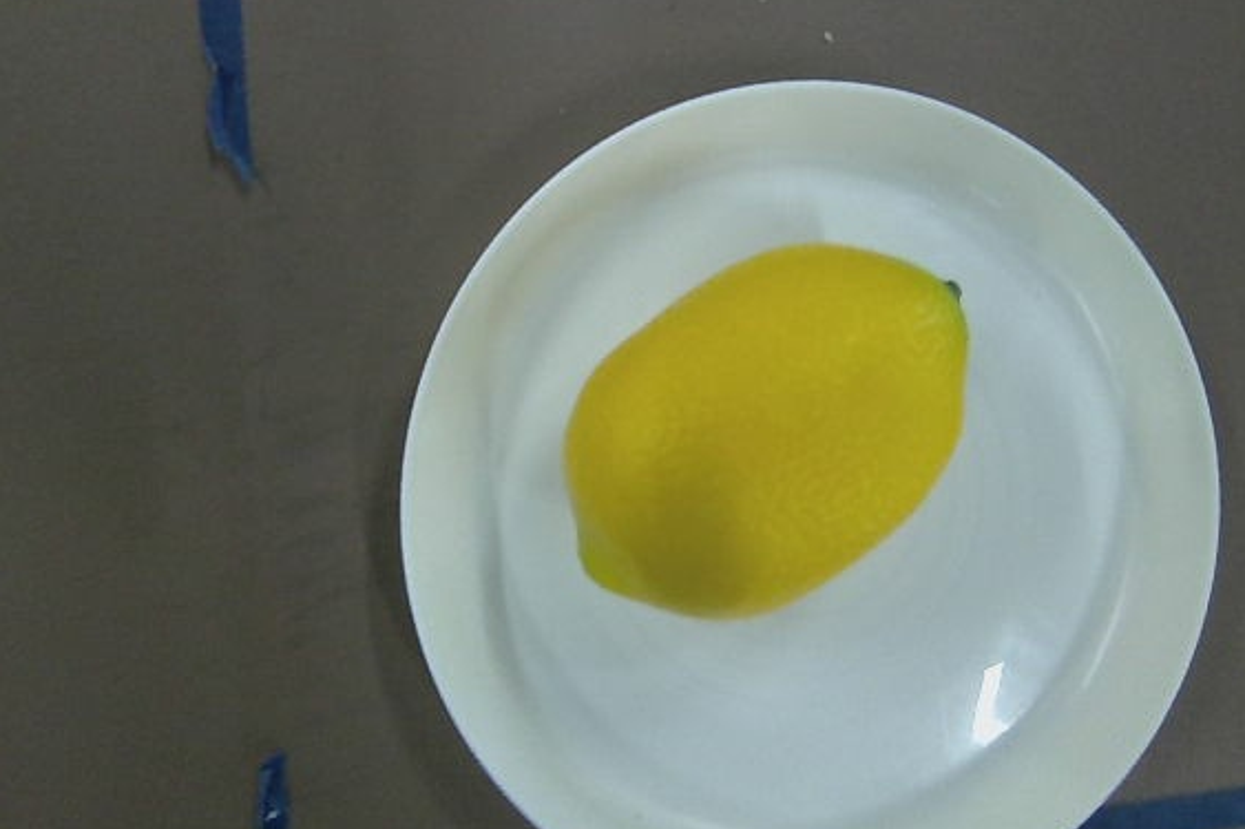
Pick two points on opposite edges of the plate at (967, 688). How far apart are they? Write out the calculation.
True size ≈ 18.9 cm
Edge pixels: (403, 467), (1215, 467)
Size in pixels = 1215 − 403 = 812 px
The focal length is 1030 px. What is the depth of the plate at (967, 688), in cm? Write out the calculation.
Depth = focal length × true size ÷ size in pixels = 1030 × 18.9 ÷ 812 = 24.0 cm
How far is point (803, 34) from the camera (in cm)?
25.6
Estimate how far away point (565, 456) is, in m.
0.23
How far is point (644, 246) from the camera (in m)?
0.24
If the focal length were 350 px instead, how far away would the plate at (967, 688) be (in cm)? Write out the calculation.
Depth = focal length × true size ÷ size in pixels = 350 × 18.9 ÷ 812 = 8.1 cm
